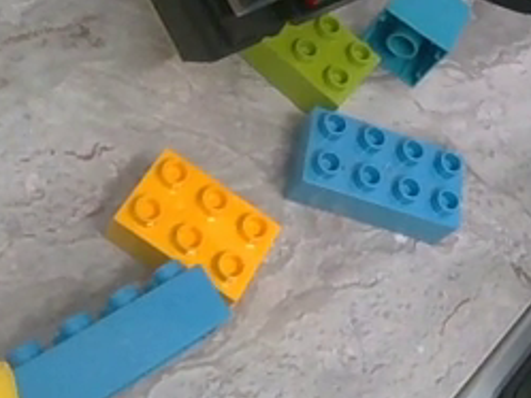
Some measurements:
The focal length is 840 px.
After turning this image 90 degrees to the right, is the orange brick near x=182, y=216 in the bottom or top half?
Top
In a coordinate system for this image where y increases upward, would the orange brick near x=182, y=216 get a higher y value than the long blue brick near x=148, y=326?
Yes
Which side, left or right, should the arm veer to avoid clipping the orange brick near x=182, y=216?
Right
